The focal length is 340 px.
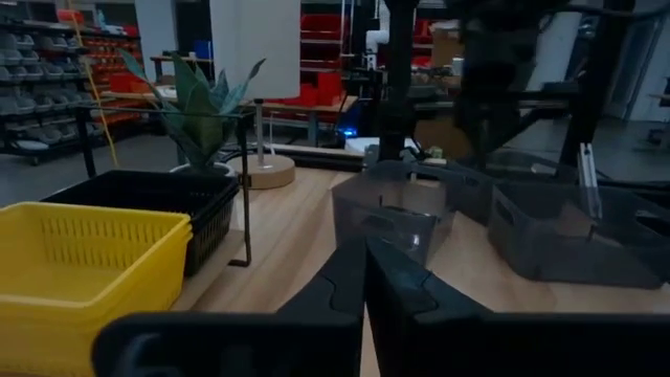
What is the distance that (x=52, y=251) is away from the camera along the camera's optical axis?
0.285 metres

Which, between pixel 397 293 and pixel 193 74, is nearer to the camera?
pixel 397 293

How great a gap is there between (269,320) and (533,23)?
1.463 feet

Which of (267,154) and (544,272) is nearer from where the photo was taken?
(544,272)

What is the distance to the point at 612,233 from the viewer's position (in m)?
0.508

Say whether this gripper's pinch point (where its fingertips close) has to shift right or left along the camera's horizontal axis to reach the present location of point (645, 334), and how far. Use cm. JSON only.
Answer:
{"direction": "right", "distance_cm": 2.3}

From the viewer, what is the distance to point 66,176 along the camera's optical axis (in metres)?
3.217

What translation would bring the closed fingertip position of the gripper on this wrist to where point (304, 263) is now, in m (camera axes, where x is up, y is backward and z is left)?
(-0.071, -0.320, 0.052)

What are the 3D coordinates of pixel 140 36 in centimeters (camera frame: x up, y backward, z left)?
(213.2, -458.6, 269.0)

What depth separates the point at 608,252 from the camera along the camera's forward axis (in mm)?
395

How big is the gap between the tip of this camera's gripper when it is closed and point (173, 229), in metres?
0.197

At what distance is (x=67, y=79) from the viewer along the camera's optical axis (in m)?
3.760

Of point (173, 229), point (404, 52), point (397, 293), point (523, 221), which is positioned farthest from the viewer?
point (404, 52)

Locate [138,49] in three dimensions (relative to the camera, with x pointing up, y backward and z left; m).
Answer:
(1.954, -4.607, 2.730)

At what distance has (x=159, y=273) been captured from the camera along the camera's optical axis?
24.3 cm

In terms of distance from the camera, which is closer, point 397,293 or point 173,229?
point 397,293

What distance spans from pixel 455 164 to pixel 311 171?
0.325 meters

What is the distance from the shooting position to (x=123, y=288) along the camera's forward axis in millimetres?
202

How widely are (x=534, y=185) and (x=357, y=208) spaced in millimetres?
286

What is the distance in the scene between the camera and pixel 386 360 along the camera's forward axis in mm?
78

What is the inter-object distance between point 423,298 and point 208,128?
1.486ft

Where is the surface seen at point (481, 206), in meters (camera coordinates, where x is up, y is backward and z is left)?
(-0.024, -0.555, -0.236)

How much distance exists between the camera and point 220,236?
1.199ft

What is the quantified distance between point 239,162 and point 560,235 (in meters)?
0.575

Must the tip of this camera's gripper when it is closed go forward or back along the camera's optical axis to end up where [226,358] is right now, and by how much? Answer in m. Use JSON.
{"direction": "back", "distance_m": 0.074}

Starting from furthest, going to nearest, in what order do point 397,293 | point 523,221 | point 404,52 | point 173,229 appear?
1. point 404,52
2. point 523,221
3. point 173,229
4. point 397,293

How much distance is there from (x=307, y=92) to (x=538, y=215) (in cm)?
209.0
